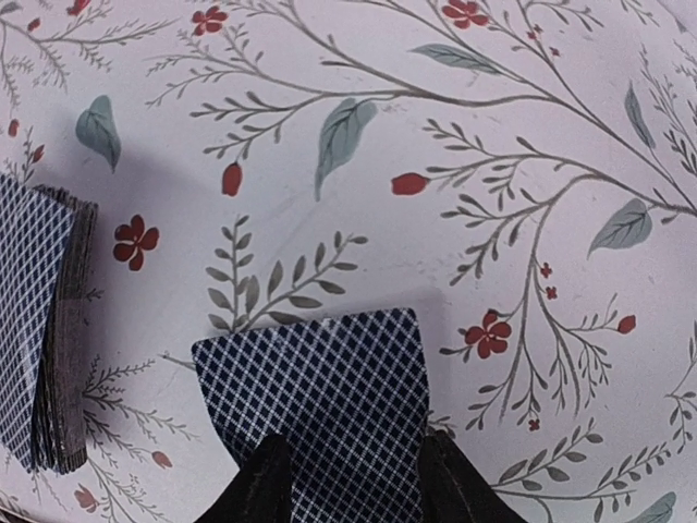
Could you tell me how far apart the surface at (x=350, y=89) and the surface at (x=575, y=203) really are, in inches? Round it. Around 3 inches
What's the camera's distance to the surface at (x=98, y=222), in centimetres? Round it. Around 10 centimetres
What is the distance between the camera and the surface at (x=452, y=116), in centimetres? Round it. Around 10 centimetres
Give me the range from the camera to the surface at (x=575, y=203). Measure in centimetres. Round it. Around 10 centimetres
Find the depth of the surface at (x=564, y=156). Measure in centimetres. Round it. Around 10 centimetres
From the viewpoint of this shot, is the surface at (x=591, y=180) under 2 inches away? No
